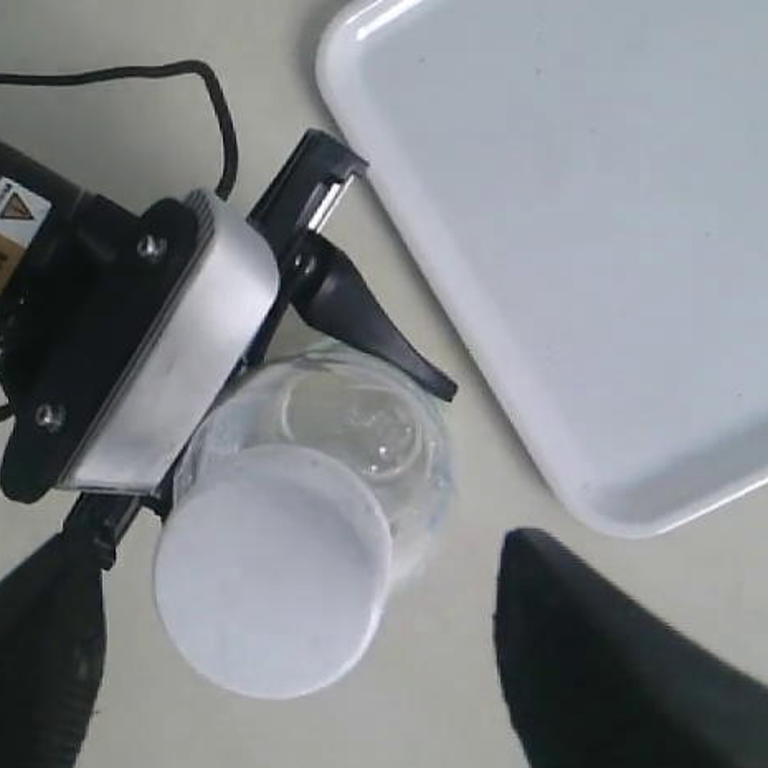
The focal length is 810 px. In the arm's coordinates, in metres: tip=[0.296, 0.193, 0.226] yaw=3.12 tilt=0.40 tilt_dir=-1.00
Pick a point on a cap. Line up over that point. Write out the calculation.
Cap: pixel (270, 570)
Where the gripper would land: (319, 571)
Error right in the image ≈ -0.008 m
Error up in the image ≈ 0.000 m
Image right, in the arm's axes = (cos(yaw), sin(yaw)) = (cos(3.12), sin(3.12)) = (-1.000, 0.022)
Image up, in the arm's axes = (-sin(yaw), cos(yaw)) = (-0.022, -1.000)
Move = error right × image right + error up × image up = -0.008 × (-1.000, 0.022) + 0.000 × (-0.022, -1.000) = (0.008, 0.000) m
New position = tip + move = (0.296, 0.193) + (0.008, 0.000) = (0.304, 0.193) m
Length of the move = √(0.008² + 0.000²) = 0.008 m
Lined up already (within 0.02 m)? 0.008 < 0.02, so yes
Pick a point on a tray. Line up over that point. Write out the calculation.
Tray: pixel (595, 215)
Where the gripper would land: (319, 571)
Error right in the image ≈ 0.073 m
Error up in the image ≈ 0.094 m
Image right, in the arm's axes = (cos(yaw), sin(yaw)) = (cos(3.12), sin(3.12)) = (-1.000, 0.022)
Image up, in the arm's axes = (-sin(yaw), cos(yaw)) = (-0.022, -1.000)
Move = error right × image right + error up × image up = 0.073 × (-1.000, 0.022) + 0.094 × (-0.022, -1.000) = (-0.075, -0.092) m
New position = tip + move = (0.296, 0.193) + (-0.075, -0.092) = (0.221, 0.101) m
Length of the move = √((-0.075)² + (-0.092)²) = 0.119 m
Lined up already (within 0.02 m)? 0.119 ≥ 0.02, so no
